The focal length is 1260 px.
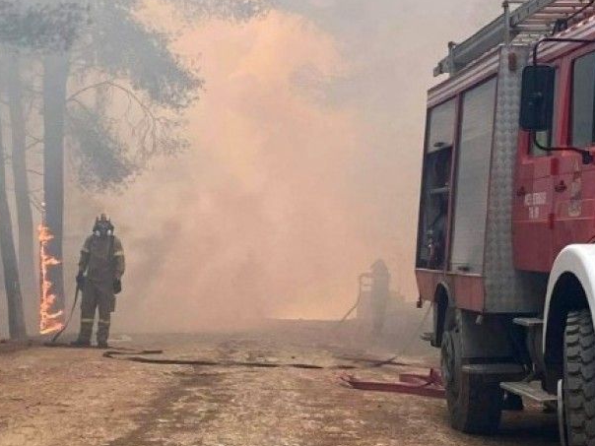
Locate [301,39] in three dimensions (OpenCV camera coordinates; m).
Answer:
(0.15, -6.43, 44.38)

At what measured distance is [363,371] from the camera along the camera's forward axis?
1554 cm

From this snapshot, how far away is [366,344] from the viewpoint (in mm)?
25194

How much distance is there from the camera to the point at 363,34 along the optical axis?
43.6 metres

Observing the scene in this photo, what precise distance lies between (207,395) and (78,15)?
11.7 metres

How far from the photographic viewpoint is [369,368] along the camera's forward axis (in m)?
16.3

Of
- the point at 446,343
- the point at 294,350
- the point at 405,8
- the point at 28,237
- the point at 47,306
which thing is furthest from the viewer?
the point at 405,8

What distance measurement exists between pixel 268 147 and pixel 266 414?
139 feet

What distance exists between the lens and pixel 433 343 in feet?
36.3

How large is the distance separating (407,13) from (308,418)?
35021 mm

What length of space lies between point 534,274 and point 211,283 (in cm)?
3959

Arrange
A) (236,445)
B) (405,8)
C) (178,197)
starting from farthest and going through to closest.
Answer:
(178,197) > (405,8) > (236,445)

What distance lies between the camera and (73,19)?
21.4m

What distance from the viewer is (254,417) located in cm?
999

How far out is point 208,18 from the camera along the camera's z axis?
31.5 m

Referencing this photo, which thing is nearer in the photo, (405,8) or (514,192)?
(514,192)

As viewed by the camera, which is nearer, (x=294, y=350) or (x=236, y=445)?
(x=236, y=445)

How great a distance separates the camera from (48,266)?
27.0 meters

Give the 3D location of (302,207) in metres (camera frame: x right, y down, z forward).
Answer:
(0.22, -0.66, 52.70)

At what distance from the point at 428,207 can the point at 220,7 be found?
20391 millimetres

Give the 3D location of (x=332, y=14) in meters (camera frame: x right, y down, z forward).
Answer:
(1.17, -6.99, 42.40)

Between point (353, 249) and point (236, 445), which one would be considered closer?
point (236, 445)

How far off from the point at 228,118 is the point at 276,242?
18.0 feet
